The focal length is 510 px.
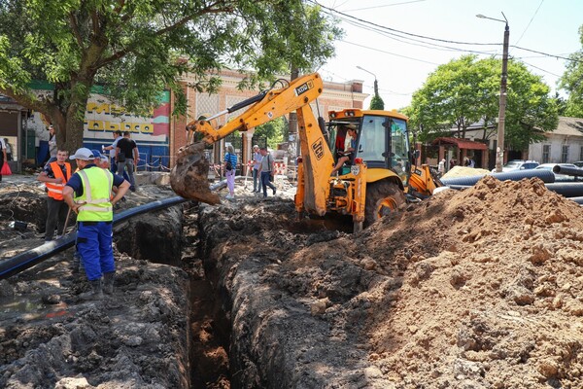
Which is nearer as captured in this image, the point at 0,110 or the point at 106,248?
the point at 106,248

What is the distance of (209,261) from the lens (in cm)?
850

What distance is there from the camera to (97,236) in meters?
5.44

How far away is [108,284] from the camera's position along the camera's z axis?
556 cm

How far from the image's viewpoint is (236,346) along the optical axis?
511 cm

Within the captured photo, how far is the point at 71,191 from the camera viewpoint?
5250 mm

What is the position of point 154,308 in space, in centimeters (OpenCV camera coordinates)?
(-135, 112, 496)

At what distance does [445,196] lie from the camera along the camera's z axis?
287 inches

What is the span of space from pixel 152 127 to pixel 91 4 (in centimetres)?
1660

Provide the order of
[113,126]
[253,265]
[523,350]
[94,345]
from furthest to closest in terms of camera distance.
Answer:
[113,126] → [253,265] → [94,345] → [523,350]

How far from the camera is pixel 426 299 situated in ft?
13.9

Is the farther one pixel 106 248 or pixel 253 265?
pixel 253 265

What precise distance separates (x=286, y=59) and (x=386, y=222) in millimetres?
5517

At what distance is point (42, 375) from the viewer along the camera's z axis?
3367 millimetres

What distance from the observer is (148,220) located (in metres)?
9.26

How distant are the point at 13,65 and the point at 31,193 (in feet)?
10.3

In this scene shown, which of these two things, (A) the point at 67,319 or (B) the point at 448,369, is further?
(A) the point at 67,319

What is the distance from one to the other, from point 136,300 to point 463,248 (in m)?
3.52

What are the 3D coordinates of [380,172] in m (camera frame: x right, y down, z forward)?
(1.60, -0.39, 9.09)

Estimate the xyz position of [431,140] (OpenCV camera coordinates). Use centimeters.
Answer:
(996, -382, 3588)

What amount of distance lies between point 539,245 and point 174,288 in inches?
156

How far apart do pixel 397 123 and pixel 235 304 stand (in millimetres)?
5246

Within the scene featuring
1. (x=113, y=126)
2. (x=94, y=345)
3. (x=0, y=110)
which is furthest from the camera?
(x=113, y=126)
